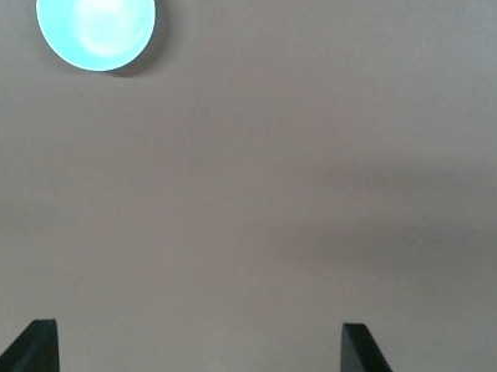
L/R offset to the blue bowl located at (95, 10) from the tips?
Roughly 13.9 centimetres to the left for the blue bowl located at (95, 10).

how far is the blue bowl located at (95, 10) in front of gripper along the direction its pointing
Roughly 38.3 centimetres.

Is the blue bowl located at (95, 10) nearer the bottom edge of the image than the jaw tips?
No.

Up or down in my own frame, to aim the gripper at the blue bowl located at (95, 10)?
For pointing at the blue bowl located at (95, 10), the required vertical shift in the gripper's own frame is up.

